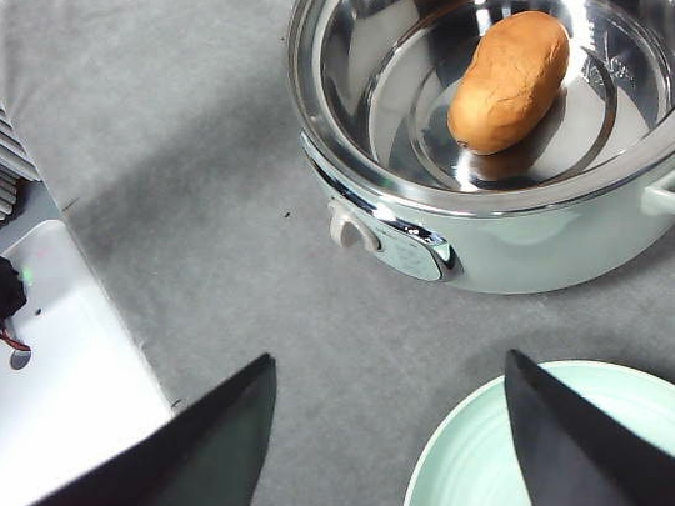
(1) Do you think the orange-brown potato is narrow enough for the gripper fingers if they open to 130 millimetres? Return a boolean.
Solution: True
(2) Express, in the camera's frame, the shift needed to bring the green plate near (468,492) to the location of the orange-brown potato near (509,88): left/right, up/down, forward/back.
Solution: Right by 22 millimetres; up by 233 millimetres; back by 12 millimetres.
